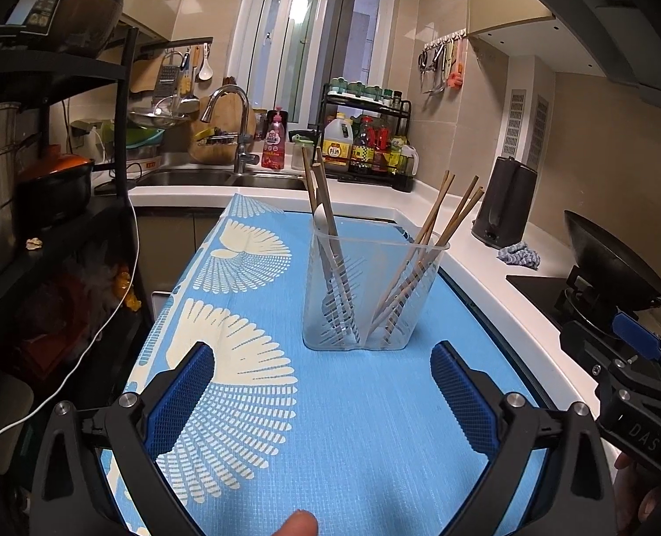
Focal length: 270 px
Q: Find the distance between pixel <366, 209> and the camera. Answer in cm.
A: 76.9 centimetres.
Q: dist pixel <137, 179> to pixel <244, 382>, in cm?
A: 86.4 centimetres.
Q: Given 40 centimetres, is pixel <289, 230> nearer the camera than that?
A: Nope.
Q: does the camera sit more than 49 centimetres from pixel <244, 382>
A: Nope.
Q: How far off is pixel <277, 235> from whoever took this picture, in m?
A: 0.580 metres.
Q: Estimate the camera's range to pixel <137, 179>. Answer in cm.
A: 73.2 centimetres.
